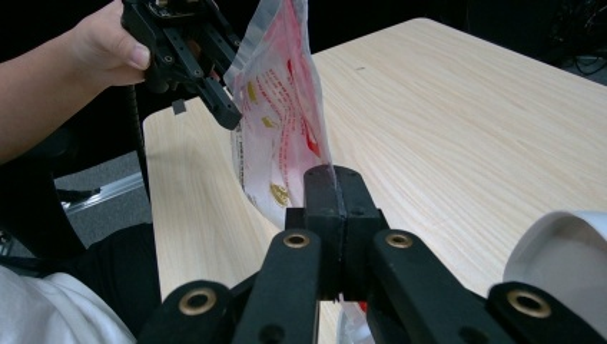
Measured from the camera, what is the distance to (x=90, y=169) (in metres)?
1.420

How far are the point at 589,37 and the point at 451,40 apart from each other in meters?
1.414

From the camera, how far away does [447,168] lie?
35.6 cm

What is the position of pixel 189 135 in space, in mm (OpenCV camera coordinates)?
(-176, -56, 483)

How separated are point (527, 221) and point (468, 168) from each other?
8.0 centimetres

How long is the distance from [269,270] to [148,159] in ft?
1.483

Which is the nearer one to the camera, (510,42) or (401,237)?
(401,237)

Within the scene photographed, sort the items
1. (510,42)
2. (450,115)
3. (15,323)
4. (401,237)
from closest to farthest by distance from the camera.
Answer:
1. (401,237)
2. (15,323)
3. (450,115)
4. (510,42)

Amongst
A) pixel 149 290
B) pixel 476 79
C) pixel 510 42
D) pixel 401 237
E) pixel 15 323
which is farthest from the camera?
pixel 510 42

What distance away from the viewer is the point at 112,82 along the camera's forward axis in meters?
0.321

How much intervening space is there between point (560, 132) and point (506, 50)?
0.209 m

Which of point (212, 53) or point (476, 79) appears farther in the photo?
point (476, 79)

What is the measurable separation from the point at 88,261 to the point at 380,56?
56.1 cm

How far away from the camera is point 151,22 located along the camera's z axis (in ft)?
0.775

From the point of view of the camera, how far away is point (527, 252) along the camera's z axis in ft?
0.457

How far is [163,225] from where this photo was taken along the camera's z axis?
36.4 centimetres

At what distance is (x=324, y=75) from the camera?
542 millimetres

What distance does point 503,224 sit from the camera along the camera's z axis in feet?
0.976

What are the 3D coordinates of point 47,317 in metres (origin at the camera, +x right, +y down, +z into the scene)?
(-0.230, 0.131, 0.278)

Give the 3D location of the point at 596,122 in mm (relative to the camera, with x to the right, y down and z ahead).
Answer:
(350, -59, 369)

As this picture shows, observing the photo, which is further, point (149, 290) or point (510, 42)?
point (510, 42)

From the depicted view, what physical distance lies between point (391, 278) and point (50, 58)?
381 millimetres

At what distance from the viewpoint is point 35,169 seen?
15.71 inches
